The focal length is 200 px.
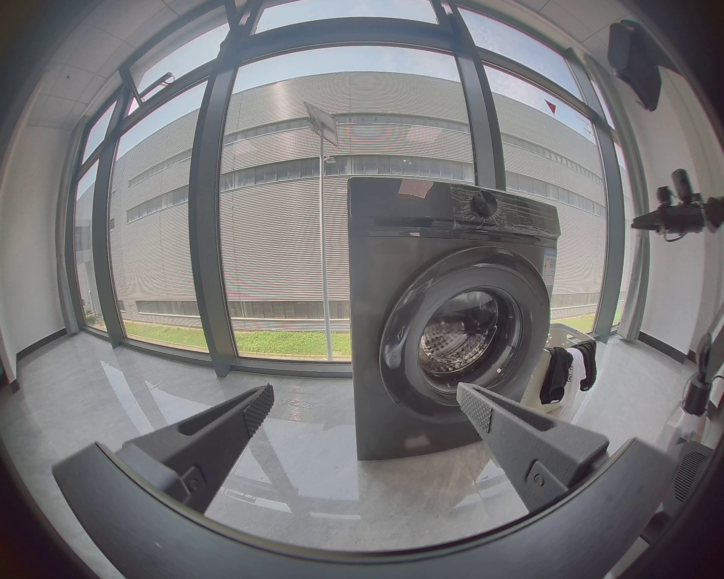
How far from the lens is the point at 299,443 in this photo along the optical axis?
24.04 inches

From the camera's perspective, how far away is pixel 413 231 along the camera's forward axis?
1.261 feet

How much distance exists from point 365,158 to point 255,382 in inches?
52.34

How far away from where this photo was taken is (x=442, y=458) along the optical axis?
20.60 inches

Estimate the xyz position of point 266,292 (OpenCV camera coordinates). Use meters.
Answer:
(-0.523, 0.020, 1.020)

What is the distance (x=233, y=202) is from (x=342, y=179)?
0.613 metres

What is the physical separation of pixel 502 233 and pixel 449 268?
172 mm

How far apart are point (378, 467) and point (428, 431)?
0.729ft

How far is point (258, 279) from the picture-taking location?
100.6 cm

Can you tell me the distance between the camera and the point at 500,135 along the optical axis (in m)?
0.689

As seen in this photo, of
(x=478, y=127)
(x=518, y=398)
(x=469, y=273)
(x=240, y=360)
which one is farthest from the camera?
(x=240, y=360)

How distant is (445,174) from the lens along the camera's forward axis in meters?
0.877

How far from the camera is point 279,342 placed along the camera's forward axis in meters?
1.081

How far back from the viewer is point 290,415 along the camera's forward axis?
0.748 metres

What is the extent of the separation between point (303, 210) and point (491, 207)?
2.726 feet

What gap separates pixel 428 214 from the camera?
37.4 cm

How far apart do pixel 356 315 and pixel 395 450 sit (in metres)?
0.501

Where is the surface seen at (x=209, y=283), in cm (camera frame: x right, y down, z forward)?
(-81.5, -3.2, 89.9)

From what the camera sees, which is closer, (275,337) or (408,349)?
(408,349)

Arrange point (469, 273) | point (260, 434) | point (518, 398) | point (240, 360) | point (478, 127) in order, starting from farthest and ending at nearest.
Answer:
1. point (240, 360)
2. point (478, 127)
3. point (260, 434)
4. point (518, 398)
5. point (469, 273)

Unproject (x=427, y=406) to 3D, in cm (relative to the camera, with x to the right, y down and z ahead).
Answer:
(18.6, 33.0, 48.3)

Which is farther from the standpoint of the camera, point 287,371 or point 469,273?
point 287,371

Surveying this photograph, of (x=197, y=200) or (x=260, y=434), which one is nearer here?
(x=260, y=434)
